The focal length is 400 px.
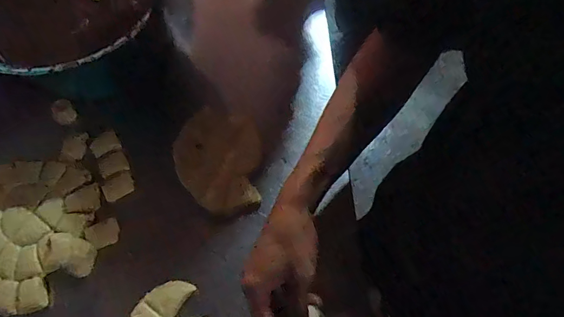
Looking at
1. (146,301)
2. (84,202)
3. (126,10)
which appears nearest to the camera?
(146,301)

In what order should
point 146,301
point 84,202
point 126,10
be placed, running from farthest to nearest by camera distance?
point 126,10, point 84,202, point 146,301

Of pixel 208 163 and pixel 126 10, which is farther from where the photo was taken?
pixel 126 10

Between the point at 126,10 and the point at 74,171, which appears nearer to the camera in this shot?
the point at 74,171

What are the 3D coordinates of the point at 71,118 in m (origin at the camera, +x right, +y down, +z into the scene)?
(-0.307, -0.058, 0.582)

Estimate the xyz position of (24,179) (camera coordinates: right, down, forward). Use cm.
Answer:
(-34.2, 2.8, 52.9)

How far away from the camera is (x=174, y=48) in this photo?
64.0cm

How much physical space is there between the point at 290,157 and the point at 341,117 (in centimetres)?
15.2

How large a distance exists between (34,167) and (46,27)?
0.196 metres

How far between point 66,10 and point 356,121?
1.470 ft

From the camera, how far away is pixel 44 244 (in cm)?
48.3

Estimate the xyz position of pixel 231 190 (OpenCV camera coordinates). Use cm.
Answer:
(-6.8, 4.2, 53.4)

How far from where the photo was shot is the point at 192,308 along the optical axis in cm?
47.2

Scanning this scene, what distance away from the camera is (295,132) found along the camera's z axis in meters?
0.574

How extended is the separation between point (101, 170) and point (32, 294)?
16.7 centimetres

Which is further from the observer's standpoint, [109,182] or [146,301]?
[109,182]

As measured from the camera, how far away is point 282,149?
56.7 cm

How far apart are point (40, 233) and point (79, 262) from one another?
7.3cm

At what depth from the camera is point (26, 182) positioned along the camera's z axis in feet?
1.736

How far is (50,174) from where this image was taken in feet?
1.737

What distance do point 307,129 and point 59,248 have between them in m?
0.354

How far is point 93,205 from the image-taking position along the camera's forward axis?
0.522 metres

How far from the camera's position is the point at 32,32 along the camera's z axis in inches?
21.80
